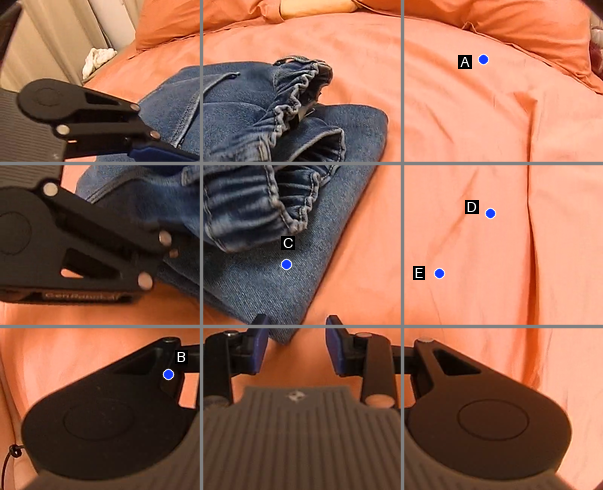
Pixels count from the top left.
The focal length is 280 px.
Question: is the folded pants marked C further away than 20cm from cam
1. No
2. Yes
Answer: 1

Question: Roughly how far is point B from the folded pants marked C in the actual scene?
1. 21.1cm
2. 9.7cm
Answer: 2

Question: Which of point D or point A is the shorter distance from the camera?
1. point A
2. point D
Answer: 2

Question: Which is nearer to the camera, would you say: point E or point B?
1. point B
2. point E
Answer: 1

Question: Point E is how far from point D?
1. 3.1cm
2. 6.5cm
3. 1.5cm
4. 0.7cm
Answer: 2

